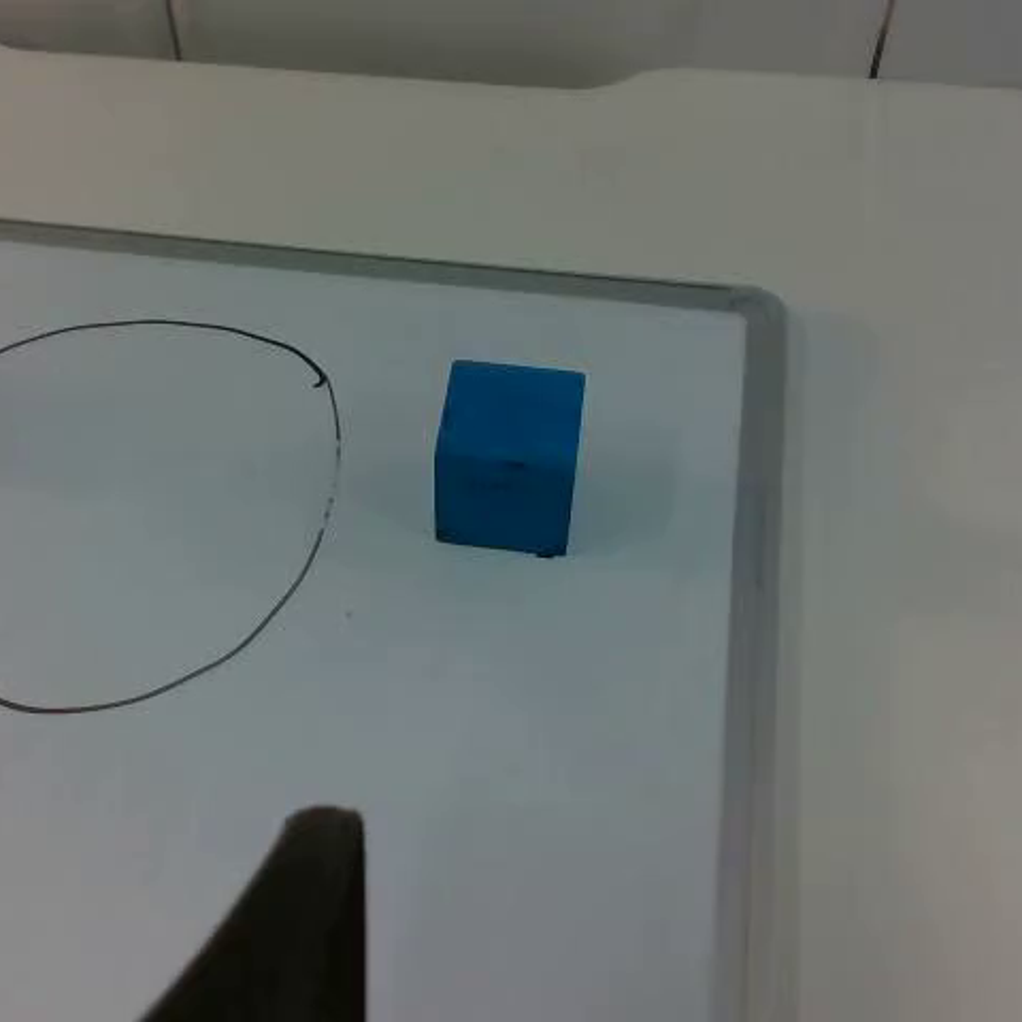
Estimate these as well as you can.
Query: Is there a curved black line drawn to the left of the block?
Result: Yes, a curved black line is drawn to the left of the block.
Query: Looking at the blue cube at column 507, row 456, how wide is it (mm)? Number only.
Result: 49
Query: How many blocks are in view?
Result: There is one block in view.
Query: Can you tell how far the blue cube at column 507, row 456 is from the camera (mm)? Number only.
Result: 439
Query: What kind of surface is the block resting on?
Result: It is resting on a whiteboard with a grey frame.
